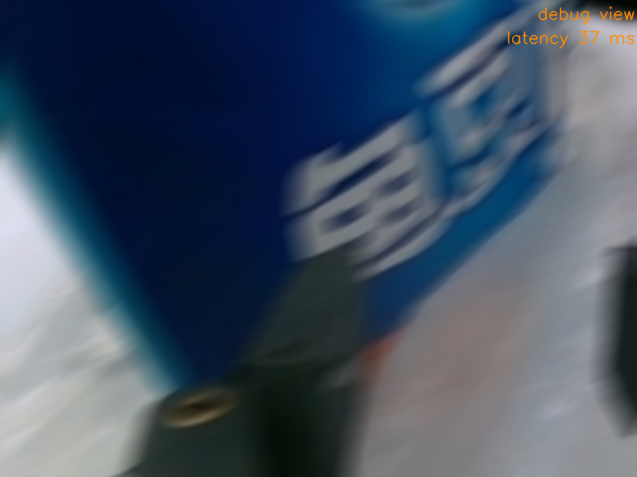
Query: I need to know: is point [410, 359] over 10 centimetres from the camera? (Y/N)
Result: Y
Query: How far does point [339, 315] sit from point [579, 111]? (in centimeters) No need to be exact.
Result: ~34 centimetres
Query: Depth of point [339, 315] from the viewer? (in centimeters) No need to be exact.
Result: ~8 centimetres
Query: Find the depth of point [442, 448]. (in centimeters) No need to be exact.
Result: ~24 centimetres
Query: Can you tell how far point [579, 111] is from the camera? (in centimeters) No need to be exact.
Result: ~37 centimetres
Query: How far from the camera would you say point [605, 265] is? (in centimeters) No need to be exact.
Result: ~28 centimetres
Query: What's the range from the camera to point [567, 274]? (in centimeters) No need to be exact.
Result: ~28 centimetres
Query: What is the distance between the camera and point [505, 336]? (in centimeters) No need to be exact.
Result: ~26 centimetres
